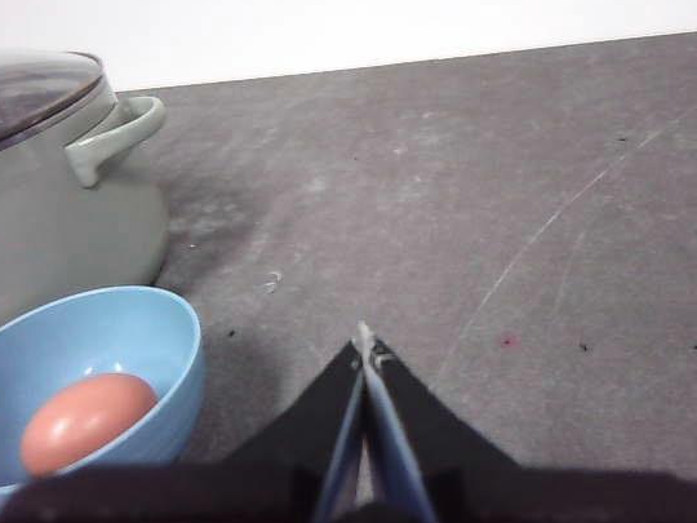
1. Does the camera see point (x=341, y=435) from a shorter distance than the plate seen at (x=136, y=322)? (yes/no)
yes
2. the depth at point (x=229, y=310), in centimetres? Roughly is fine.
37
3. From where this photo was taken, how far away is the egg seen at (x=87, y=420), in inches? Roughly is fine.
10
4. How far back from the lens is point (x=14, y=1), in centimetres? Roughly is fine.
80
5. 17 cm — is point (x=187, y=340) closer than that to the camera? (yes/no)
no
